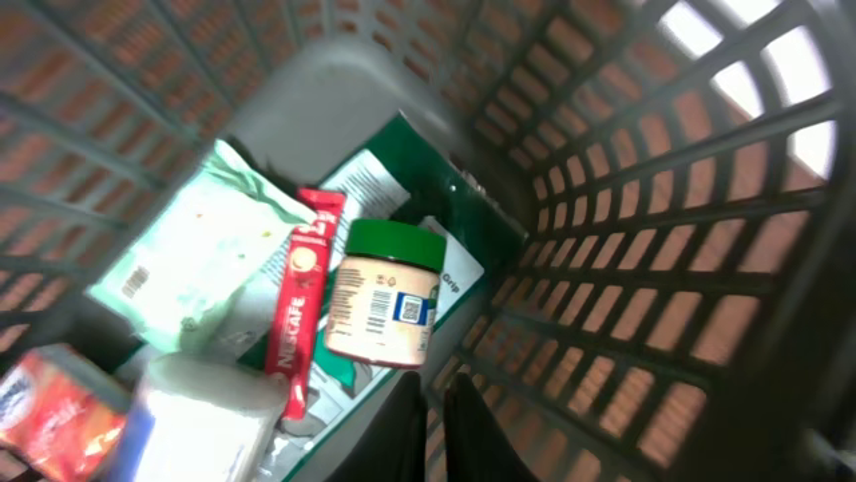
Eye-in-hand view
(1) Camera view: the pale green pouch @ [230, 218] left or right of the gripper?
Solution: left
(2) Still short of the pale green pouch @ [230, 218] after the jaws advance 0.3 meters straight ahead?
Solution: no
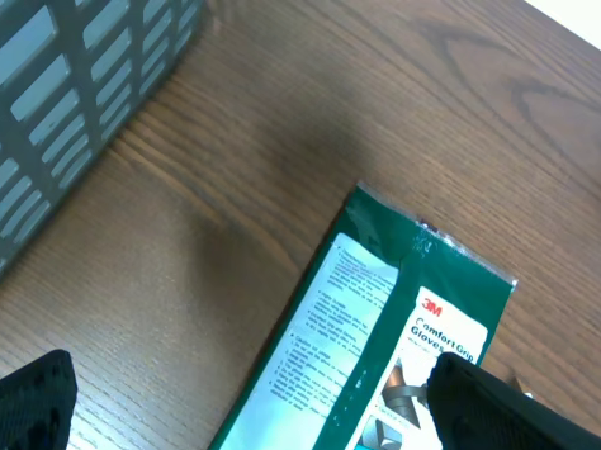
(3) Camera view: the green packet @ [401, 298] left or right of the gripper?
Solution: right
(4) Still short of the green packet @ [401, 298] after the jaws advance 0.13 meters straight ahead?
Solution: yes
